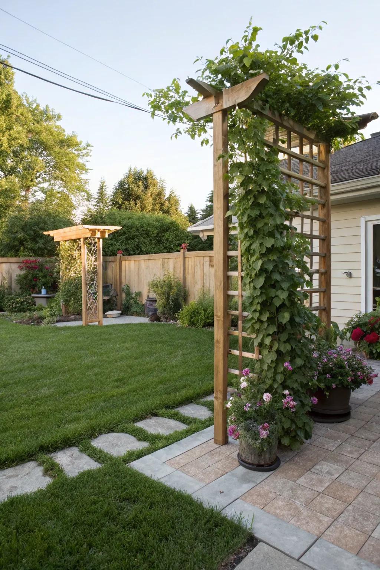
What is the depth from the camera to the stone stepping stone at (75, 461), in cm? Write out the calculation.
Opposite edges: (50, 455), (100, 466)
Real size across the view ≈ 32.4 cm
Size in pixels = √((100 - 50)² + (466 - 455)²) = 51 px
Focal length ≈ 360 px
Depth = focal length × real size / size in pixels = 360 × 32.4 / 51 = 228.7 cm
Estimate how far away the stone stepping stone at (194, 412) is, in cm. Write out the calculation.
Opposite edges: (176, 408), (211, 416)
Real size across the view ≈ 31.6 cm
Size in pixels = √((211 - 176)² + (416 - 408)²) = 36 px
Depth = focal length × real size / size in pixels = 360 × 31.6 / 36 = 316.0 cm
